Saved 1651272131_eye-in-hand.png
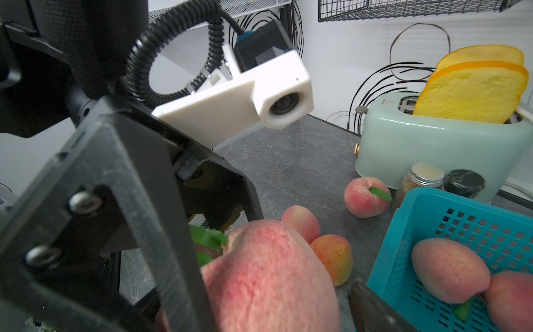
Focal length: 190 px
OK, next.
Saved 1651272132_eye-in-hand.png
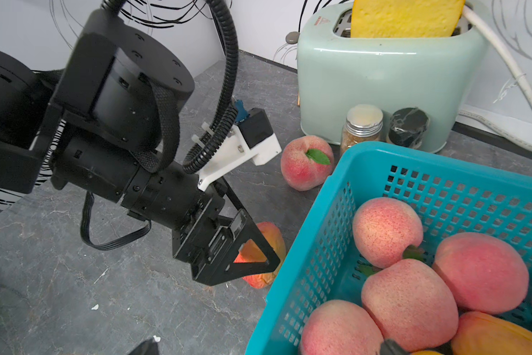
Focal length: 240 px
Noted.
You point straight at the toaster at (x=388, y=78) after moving fourteen centimetres to the right and seven centimetres up.
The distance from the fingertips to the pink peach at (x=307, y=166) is twenty-six centimetres.
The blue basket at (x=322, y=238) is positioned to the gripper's right.
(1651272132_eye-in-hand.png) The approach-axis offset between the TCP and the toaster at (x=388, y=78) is twenty-six centimetres.
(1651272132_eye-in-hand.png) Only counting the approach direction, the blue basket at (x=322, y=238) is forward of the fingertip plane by fourteen centimetres.
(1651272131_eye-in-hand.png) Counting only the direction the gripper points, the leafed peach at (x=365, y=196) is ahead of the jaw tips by twenty-two centimetres.
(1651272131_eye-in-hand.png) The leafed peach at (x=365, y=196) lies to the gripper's right.
